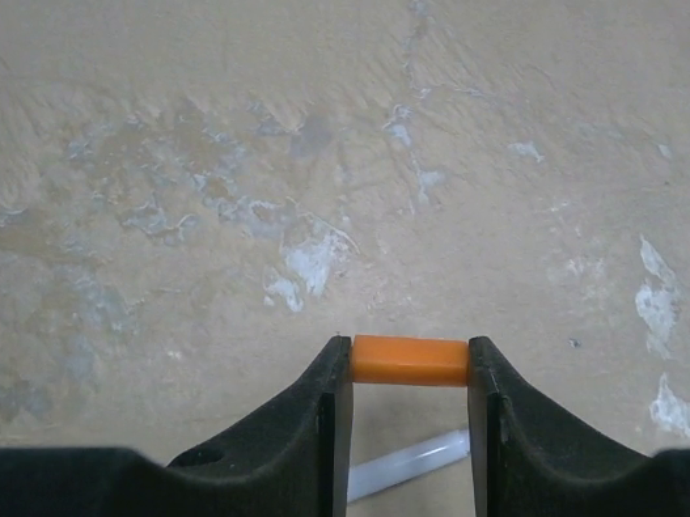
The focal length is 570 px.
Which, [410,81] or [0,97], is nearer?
[410,81]

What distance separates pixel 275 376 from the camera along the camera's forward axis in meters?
0.20

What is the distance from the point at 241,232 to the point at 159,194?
0.04m

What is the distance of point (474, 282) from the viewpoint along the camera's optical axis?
0.19m

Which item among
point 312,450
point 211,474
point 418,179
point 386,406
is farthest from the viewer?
point 418,179

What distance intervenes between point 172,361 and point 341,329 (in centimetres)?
5.9

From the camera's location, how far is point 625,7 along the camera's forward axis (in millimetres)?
219

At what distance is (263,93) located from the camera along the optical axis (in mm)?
231

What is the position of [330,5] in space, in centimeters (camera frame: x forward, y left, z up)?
(23.9, 0.5, 10.3)

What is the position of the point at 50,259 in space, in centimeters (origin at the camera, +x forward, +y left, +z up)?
(22.2, 10.7, -0.1)

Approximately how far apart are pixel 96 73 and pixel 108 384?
12.6 cm

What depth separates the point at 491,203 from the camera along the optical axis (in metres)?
0.20

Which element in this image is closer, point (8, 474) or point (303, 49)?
point (8, 474)

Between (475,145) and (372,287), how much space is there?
0.07 metres

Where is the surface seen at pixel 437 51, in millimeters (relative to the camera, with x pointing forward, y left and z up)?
(225, -37, 82)

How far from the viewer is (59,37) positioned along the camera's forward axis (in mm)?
253

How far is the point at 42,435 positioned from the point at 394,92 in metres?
0.17

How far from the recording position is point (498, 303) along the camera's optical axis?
0.19m

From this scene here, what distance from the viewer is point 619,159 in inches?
7.88

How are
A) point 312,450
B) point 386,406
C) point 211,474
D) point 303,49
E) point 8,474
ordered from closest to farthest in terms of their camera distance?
point 8,474, point 211,474, point 312,450, point 386,406, point 303,49

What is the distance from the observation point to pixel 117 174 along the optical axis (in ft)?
0.75

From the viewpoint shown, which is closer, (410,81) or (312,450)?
(312,450)

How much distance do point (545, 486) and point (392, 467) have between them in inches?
4.99
